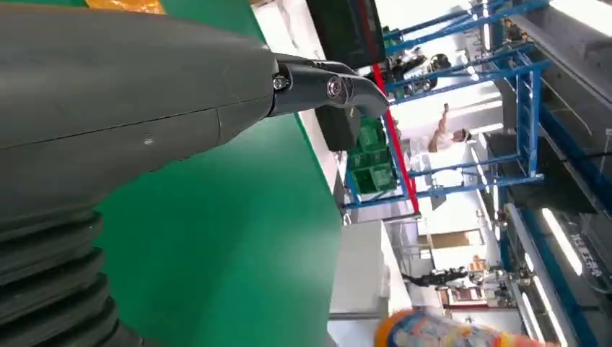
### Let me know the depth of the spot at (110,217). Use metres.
About 0.32 m.

